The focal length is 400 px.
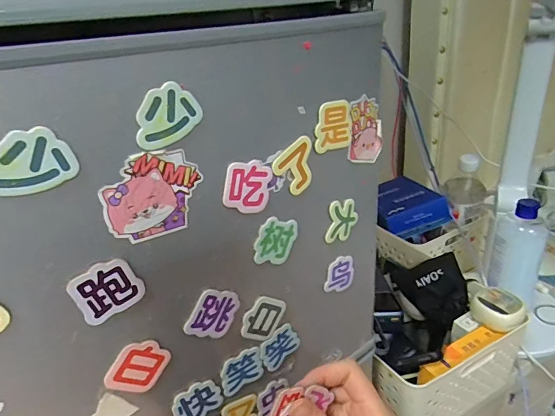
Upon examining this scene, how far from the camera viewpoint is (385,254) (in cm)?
70.6

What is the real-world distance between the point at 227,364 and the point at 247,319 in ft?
0.121

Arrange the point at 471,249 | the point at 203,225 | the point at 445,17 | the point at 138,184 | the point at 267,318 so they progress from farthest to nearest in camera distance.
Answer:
the point at 445,17, the point at 471,249, the point at 267,318, the point at 203,225, the point at 138,184

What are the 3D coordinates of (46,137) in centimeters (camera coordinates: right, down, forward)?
(-10.3, -3.1, 17.6)

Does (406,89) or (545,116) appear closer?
(406,89)

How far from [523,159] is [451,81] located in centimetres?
36.4

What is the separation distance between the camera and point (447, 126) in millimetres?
913

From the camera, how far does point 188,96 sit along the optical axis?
206mm

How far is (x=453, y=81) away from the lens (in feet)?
2.936

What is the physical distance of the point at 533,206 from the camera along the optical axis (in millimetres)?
542

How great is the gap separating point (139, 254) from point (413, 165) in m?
0.902

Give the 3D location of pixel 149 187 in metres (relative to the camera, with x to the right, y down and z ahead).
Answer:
(-0.068, -0.011, 0.211)

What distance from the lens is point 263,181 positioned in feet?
0.819

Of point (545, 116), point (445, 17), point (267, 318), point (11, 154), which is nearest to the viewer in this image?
point (11, 154)

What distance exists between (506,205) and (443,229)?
0.393ft

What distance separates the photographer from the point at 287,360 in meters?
0.324

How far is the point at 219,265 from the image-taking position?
255 millimetres

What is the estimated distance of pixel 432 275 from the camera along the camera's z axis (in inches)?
21.93

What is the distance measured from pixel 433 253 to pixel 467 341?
0.222m

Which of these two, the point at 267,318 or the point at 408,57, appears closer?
the point at 267,318

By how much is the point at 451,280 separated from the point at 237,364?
1.214 feet

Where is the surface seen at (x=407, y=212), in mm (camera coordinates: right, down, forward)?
(226, 7, 688)

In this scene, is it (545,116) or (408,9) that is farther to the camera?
(545,116)
